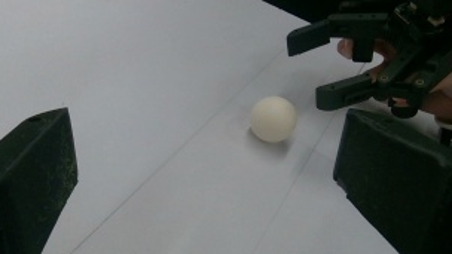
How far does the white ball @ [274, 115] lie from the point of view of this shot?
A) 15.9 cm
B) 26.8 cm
B
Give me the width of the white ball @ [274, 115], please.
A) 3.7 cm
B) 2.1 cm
A
